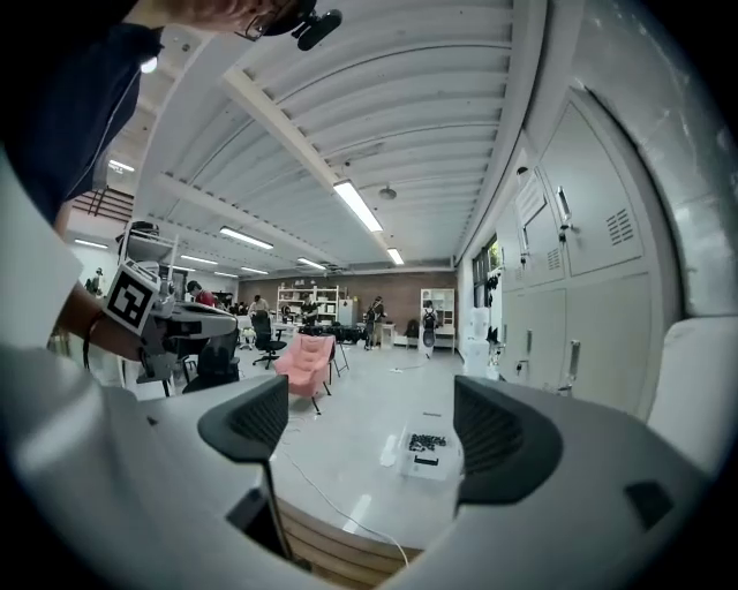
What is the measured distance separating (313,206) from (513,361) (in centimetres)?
302.8

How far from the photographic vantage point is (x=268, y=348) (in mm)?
3128

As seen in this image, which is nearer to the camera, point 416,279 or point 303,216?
point 303,216

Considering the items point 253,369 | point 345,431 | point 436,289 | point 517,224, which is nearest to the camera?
point 517,224

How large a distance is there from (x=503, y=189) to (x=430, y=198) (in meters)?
1.04

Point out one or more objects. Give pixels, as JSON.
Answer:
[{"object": "lockers", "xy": [577, 275]}]

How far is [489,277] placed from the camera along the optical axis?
2.99 m

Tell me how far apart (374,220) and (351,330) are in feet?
6.19

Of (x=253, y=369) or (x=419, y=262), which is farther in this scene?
(x=419, y=262)

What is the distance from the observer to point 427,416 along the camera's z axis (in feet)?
5.70

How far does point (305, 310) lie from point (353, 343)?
2.12 meters

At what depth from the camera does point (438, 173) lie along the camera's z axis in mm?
1764

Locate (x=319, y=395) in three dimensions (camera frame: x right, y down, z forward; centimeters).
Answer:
(-68.4, 146.5, 219.5)

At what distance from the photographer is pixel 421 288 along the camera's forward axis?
489.6 centimetres

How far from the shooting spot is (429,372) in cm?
314.0

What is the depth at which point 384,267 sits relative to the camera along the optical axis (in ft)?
16.70

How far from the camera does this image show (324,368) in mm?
2003

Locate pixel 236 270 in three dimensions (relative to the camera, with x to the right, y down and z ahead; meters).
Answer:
(-4.217, -0.689, 4.801)
